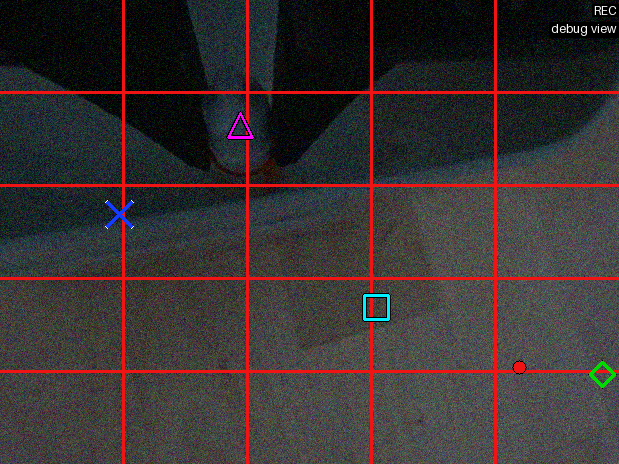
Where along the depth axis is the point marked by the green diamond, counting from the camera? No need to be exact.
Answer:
14 cm
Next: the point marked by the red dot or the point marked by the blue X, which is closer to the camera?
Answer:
The point marked by the blue X
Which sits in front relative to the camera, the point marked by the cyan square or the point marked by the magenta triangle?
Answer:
The point marked by the magenta triangle
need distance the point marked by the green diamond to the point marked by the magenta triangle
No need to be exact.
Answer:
14 cm
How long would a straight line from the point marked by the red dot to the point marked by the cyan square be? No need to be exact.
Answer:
5 cm
